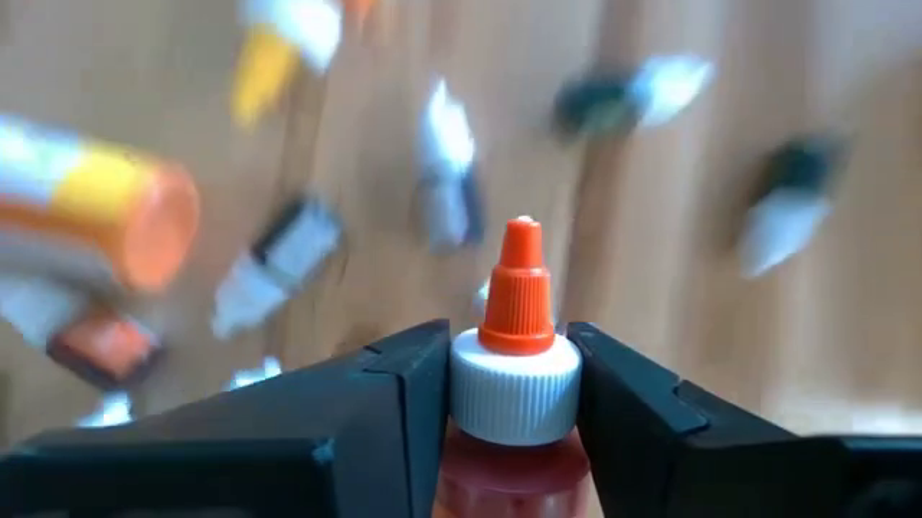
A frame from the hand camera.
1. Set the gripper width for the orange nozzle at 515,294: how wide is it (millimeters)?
12 millimeters
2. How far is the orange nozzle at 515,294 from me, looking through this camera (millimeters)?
89 millimeters
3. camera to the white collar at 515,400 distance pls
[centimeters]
8.2 centimeters
